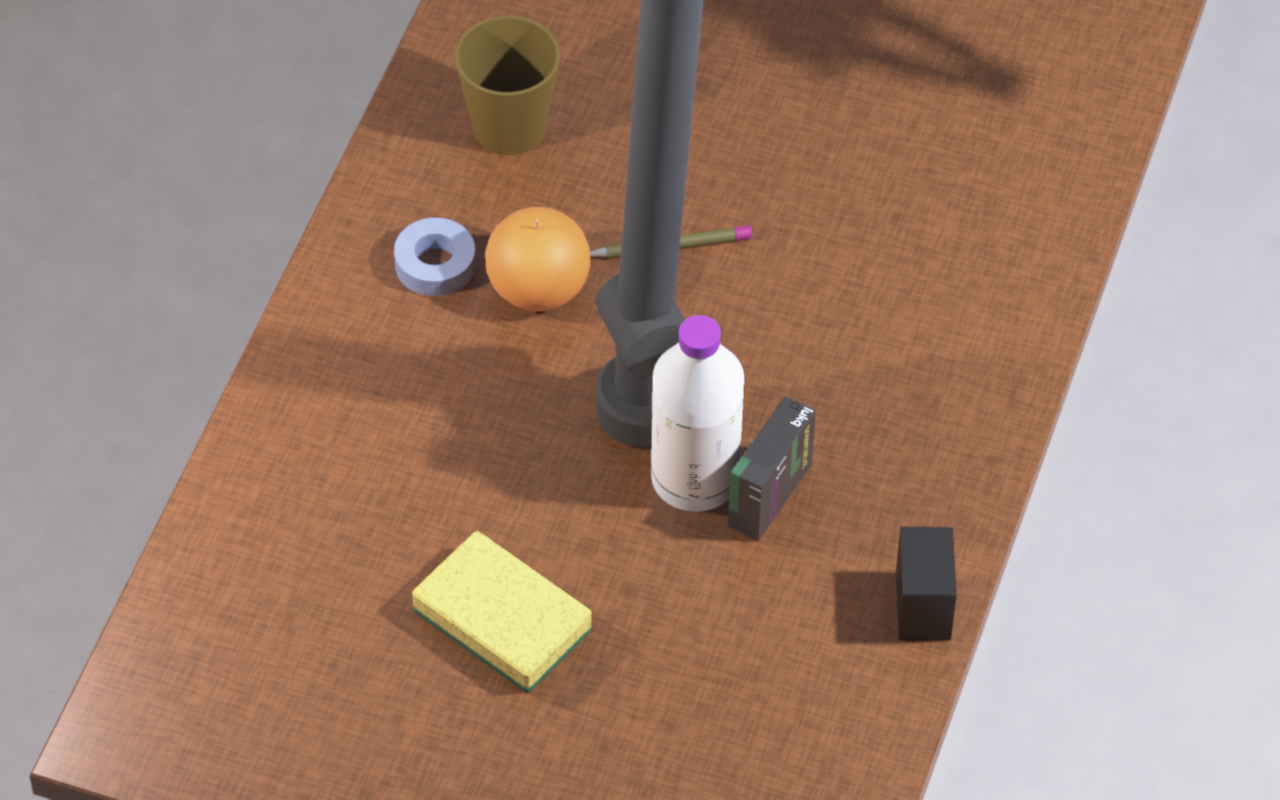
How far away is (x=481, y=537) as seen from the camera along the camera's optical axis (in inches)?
122.53

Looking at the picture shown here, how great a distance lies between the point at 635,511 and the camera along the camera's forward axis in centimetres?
315.9

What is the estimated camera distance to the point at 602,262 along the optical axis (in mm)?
3300

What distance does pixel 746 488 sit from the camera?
10.163 ft

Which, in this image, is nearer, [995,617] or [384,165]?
[384,165]

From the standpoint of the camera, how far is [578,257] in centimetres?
323.0

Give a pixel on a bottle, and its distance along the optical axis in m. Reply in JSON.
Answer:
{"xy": [696, 418], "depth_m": 3.063}

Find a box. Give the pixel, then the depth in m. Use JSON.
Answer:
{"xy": [925, 583], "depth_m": 3.049}

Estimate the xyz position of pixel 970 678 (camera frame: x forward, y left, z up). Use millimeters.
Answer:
(4158, -329, -277)

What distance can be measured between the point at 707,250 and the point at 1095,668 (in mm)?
1022

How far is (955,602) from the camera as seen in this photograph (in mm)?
3051

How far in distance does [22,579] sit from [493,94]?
1143mm

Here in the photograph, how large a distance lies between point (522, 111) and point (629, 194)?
0.339 meters

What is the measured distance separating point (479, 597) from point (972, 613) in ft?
1.203

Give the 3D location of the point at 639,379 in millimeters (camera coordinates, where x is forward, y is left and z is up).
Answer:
(3147, 0, 15)

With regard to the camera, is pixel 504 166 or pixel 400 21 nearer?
pixel 504 166

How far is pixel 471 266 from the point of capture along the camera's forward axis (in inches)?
129.15

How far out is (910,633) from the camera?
308.4 cm

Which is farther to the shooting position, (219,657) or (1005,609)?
(1005,609)
